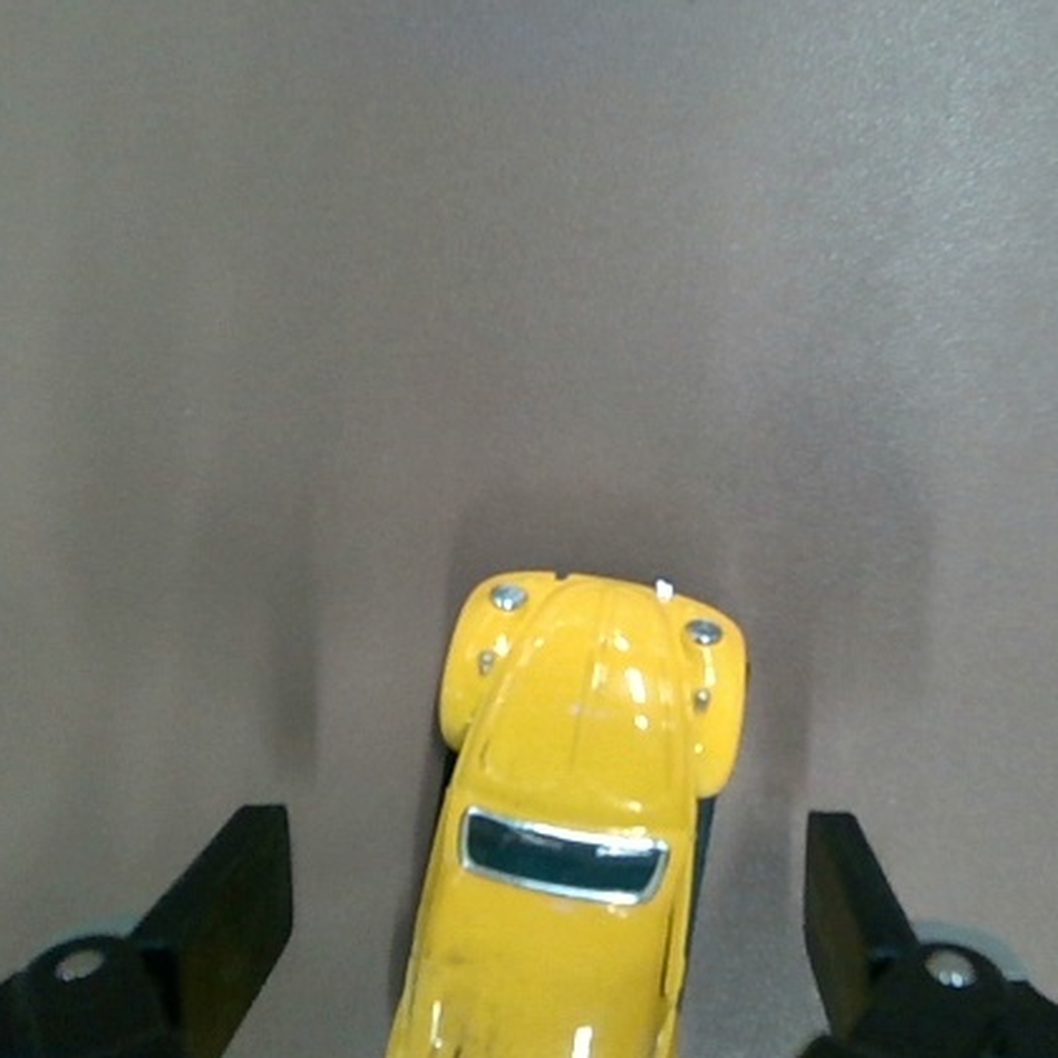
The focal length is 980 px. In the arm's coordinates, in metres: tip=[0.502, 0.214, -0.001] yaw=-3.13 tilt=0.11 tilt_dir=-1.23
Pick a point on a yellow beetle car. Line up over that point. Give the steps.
Yellow beetle car: pixel (568, 862)
Where the gripper would land: (556, 839)
Offset right in the picture: about 0.005 m
Offset up in the picture: about 0.009 m (measured parallel to the ground, though from here the point appears below the landing spot)
Picture right, in the arm's axes = (cos(yaw), sin(yaw)) = (cos(-3.13), sin(-3.13)) = (-1.000, -0.012)
Picture up, in the arm's axes = (-sin(yaw), cos(yaw)) = (0.012, -1.000)
Move = offset right * picture right + offset up * picture up = 0.005 * (-1.000, -0.012) + 0.009 * (0.012, -1.000) = (-0.005, -0.009) m
Goal = tip + move = (0.502, 0.214) + (-0.005, -0.009) = (0.497, 0.205) m
Distance to move = sqrt((-0.005)^2 + (-0.009)^2) = 0.010 m
Lined up already (within 0.02 m)? 0.010 < 0.02, so yes
